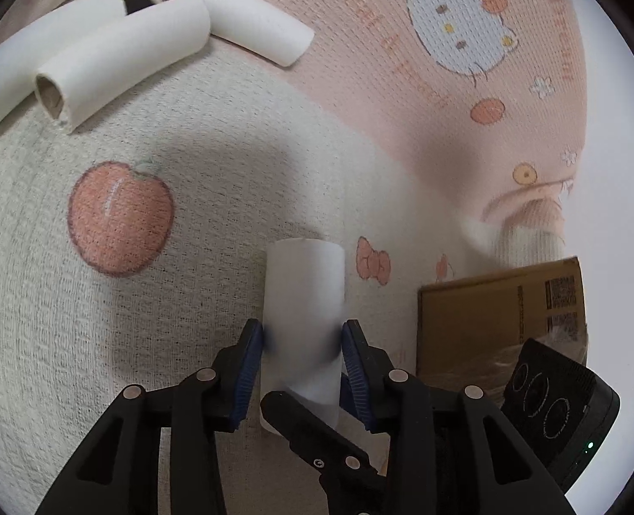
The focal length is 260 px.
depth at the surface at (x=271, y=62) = 6.7 inches
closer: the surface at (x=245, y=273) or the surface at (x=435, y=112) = the surface at (x=245, y=273)
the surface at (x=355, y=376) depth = 3.5 inches
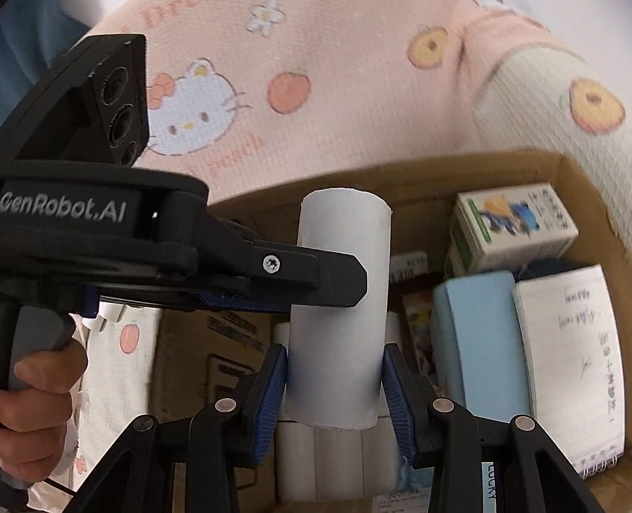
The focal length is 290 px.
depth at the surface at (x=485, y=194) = 6.4 inches
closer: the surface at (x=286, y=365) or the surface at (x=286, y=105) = the surface at (x=286, y=365)
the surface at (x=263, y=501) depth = 6.6 inches
